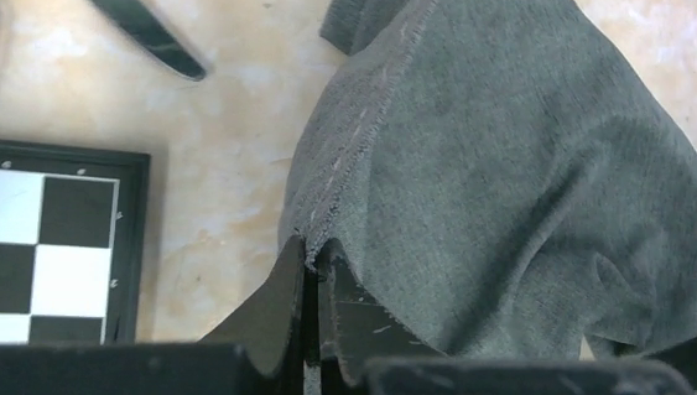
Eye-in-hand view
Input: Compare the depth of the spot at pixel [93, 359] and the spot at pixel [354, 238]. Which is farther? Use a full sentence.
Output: Given the spot at pixel [93, 359] and the spot at pixel [354, 238], the farther one from the lens is the spot at pixel [354, 238].
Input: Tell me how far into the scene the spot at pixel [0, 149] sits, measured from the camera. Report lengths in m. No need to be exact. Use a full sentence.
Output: Seen from the camera, the spot at pixel [0, 149] lies at a depth of 0.25 metres.
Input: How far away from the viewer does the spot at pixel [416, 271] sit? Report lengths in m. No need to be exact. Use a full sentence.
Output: The distance from the camera to the spot at pixel [416, 271] is 0.34 metres.
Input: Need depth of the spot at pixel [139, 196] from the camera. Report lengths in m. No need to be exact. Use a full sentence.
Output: The estimated depth of the spot at pixel [139, 196] from the camera is 0.27 metres.
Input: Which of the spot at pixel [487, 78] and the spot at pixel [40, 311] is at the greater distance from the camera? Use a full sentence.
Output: As for the spot at pixel [487, 78] and the spot at pixel [40, 311], the farther away is the spot at pixel [487, 78].
